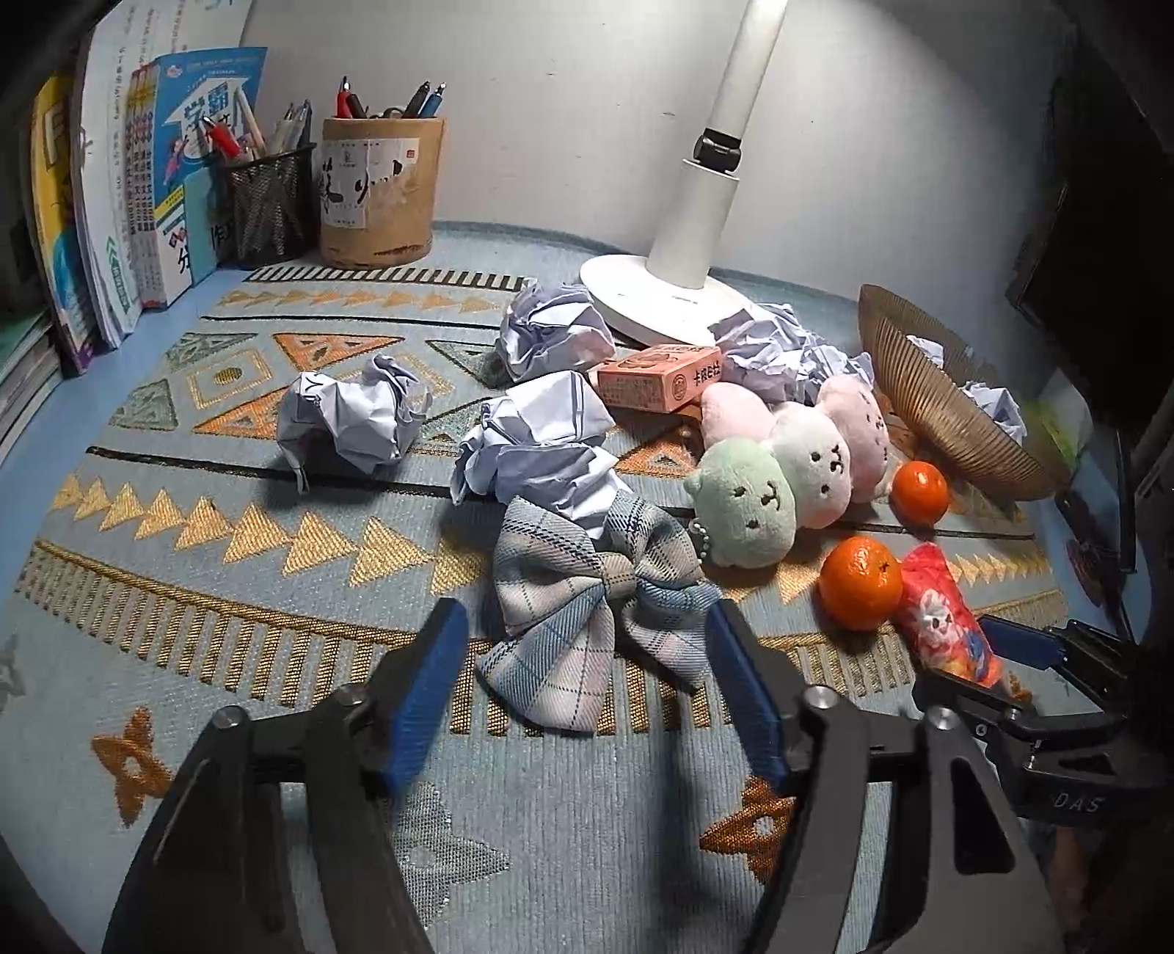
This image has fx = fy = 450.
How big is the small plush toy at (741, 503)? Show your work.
Real span ≈ 5.0 cm
Edges: (721, 441), (763, 566)
Span in the image = √((763 - 721)² + (566 - 441)²) = 132 px
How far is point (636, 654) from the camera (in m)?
0.139
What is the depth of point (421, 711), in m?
0.077
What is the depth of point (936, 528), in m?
0.225
